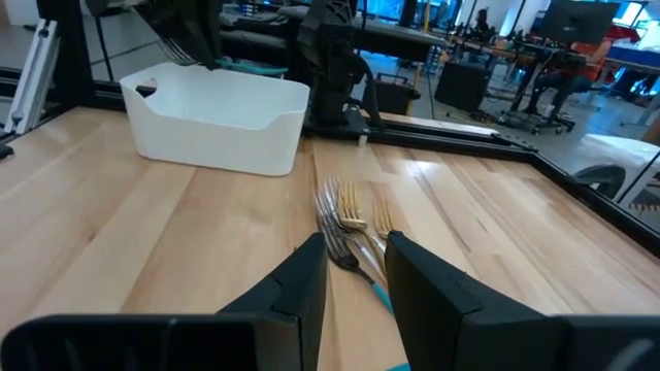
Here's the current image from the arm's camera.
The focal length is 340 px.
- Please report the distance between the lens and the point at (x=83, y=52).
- 43.8 centimetres
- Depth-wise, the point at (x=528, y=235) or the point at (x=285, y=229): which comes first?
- The point at (x=285, y=229)
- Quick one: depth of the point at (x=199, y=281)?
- 23.9 centimetres
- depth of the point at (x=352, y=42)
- 46.9 centimetres
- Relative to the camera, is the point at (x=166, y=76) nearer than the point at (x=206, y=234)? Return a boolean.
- False
